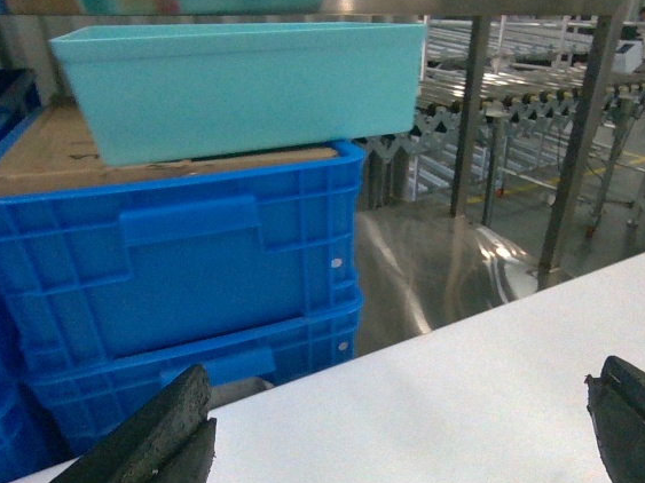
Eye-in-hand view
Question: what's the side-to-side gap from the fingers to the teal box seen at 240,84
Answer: 12.4cm left

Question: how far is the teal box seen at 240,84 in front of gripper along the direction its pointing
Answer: around 39.4cm

